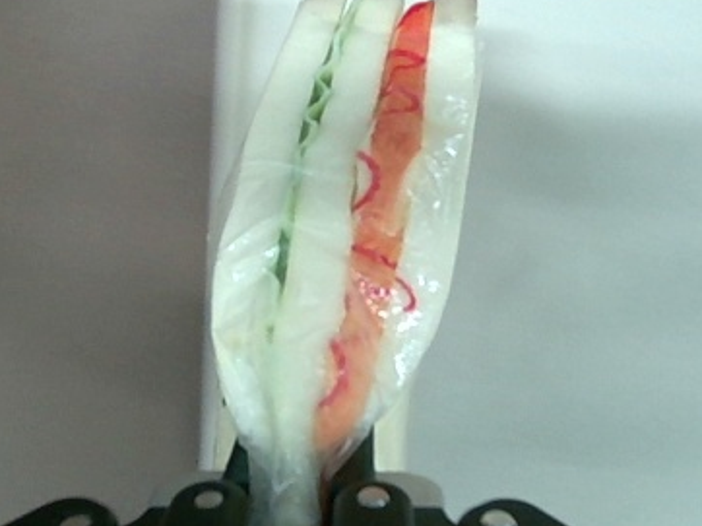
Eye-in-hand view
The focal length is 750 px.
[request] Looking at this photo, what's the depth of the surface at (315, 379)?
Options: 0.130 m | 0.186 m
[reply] 0.130 m
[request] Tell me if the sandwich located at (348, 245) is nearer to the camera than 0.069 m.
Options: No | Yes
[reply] No
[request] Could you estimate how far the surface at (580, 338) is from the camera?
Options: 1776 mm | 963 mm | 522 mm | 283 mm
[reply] 283 mm
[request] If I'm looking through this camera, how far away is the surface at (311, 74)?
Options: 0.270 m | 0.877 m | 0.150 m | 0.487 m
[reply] 0.150 m
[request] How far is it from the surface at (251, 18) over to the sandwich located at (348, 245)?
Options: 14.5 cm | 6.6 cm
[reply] 14.5 cm
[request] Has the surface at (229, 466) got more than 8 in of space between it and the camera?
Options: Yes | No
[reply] No
